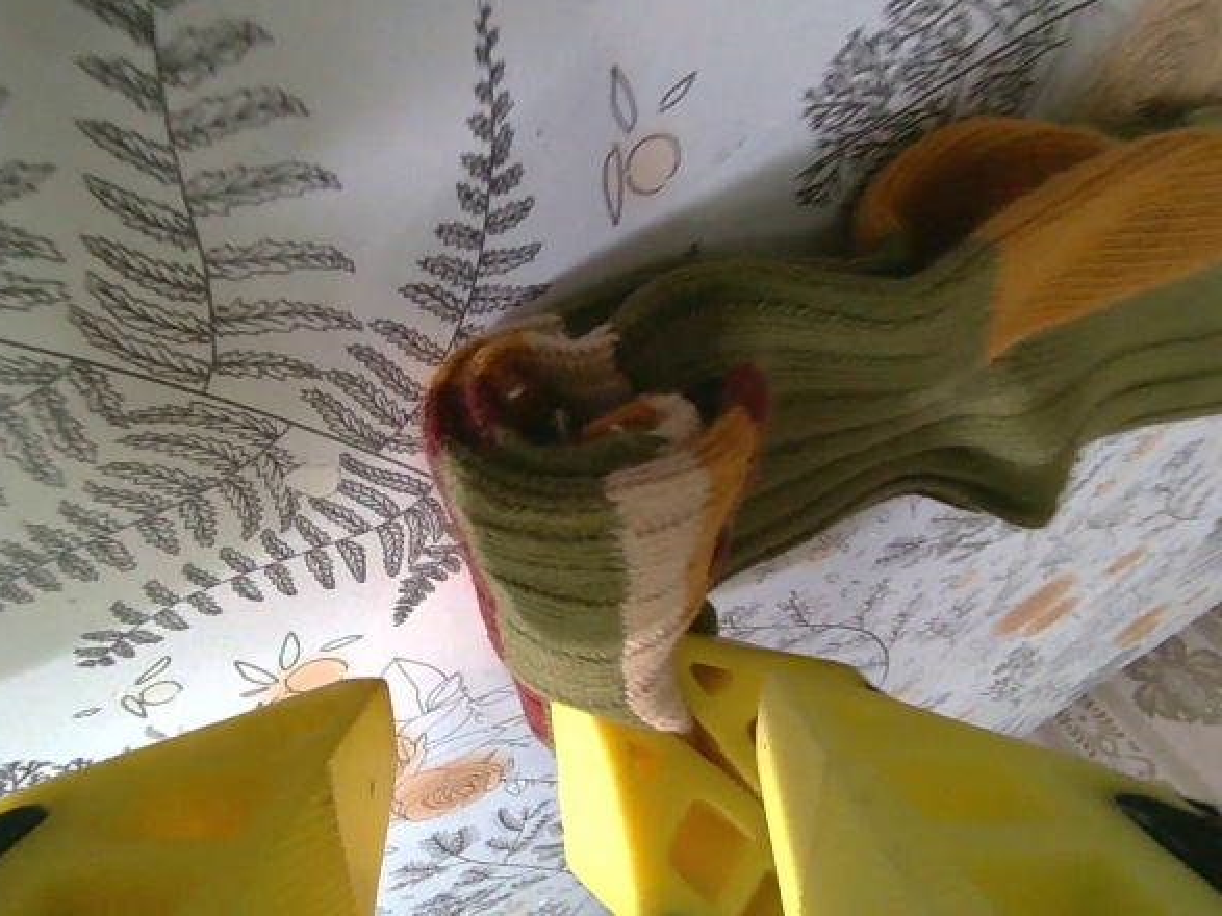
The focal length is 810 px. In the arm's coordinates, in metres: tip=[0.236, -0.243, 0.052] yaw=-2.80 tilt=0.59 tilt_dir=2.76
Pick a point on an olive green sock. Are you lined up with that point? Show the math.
Olive green sock: at (871, 375)
Where the gripper would land: (528, 621)
Gap right in the image ≈ 0.056 m
Gap up in the image ≈ 0.012 m
Image right, in the arm's axes = (cos(yaw), sin(yaw)) = (cos(-2.80), sin(-2.80)) = (-0.942, -0.335)
Image up, in the arm's axes = (-sin(yaw), cos(yaw)) = (0.335, -0.942)
Move = gap right × image right + gap up × image up = 0.056 × (-0.942, -0.335) + 0.012 × (0.335, -0.942) = (-0.049, -0.030) m
Goal = tip + move = (0.236, -0.243) + (-0.049, -0.030) = (0.187, -0.273) m
Length of the move = √((-0.049)² + (-0.030)²) = 0.057 m
Lined up (within 0.02 m)? 0.057 ≥ 0.02, so no
